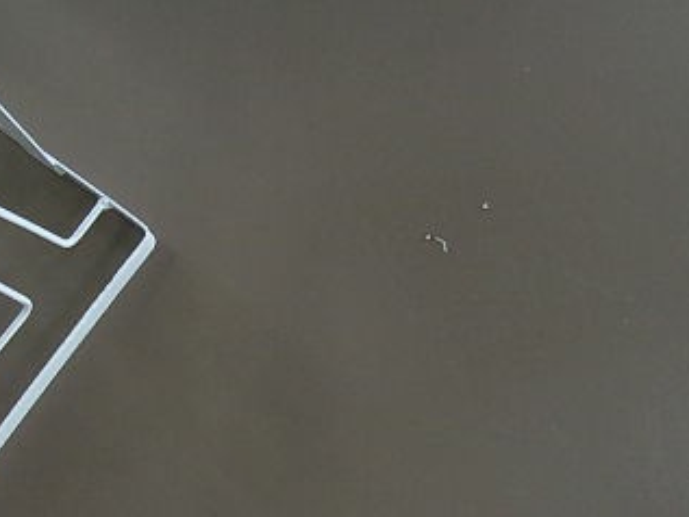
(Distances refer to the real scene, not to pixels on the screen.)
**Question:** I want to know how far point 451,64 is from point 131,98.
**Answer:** 14.7 cm

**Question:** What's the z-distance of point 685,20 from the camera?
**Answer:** 47.6 cm

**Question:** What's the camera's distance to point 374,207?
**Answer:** 45.7 cm

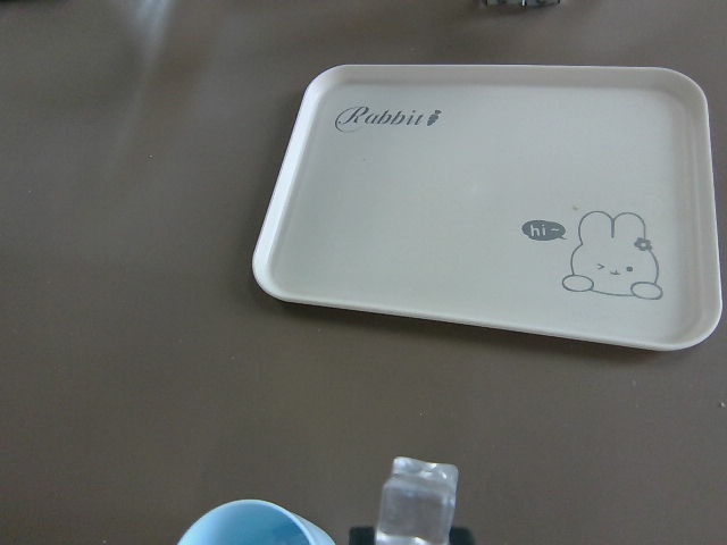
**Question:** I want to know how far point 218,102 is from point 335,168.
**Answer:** 14.5 cm

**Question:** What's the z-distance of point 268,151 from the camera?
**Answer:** 44.7 cm

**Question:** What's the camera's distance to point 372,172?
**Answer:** 41.6 cm

